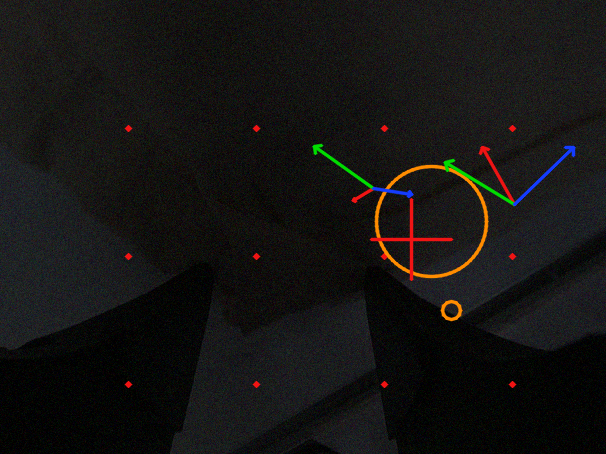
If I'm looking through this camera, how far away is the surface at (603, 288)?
25.9cm
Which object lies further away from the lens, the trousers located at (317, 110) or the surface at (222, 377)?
the surface at (222, 377)
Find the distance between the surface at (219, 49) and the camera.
11.7cm
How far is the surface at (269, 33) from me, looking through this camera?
11.9cm
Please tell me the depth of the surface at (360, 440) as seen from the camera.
31.2cm
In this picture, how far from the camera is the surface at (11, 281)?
15.1cm
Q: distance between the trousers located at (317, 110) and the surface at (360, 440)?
28.2cm
